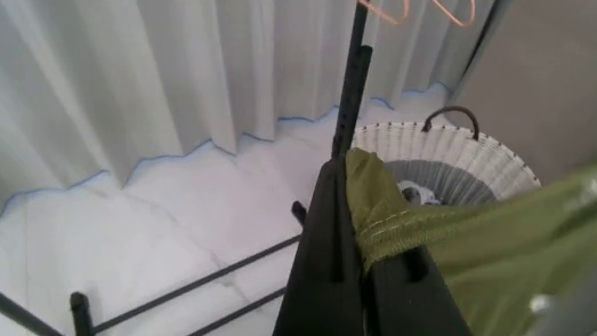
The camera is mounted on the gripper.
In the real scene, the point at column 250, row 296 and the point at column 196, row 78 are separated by seventy-five centimetres, point to point.
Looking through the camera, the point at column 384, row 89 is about one hundred seventy-two centimetres away.
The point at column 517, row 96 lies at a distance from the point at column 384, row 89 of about fifty-six centimetres.
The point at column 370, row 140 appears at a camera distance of one hundred two centimetres.
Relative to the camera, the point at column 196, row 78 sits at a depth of one hundred thirty centimetres.
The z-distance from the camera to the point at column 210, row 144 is one hundred fifty-five centimetres.
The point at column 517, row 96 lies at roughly one hundred forty-three centimetres from the camera.
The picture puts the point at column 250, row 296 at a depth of one hundred twelve centimetres.
